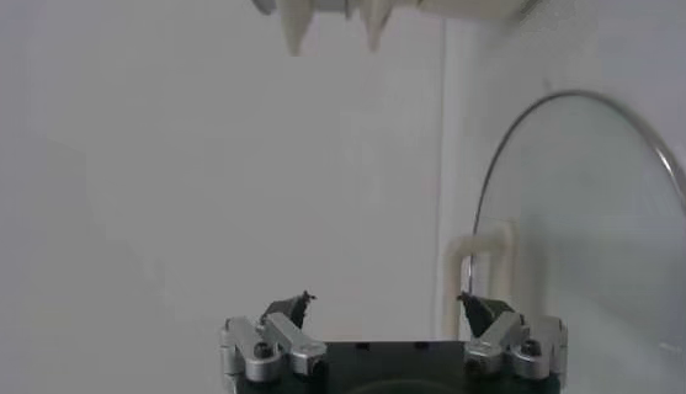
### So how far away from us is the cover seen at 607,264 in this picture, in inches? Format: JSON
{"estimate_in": 8}

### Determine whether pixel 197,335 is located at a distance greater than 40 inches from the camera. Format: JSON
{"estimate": false}

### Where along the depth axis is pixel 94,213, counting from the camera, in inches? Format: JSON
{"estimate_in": 22}

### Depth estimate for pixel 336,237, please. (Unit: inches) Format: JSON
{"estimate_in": 24}

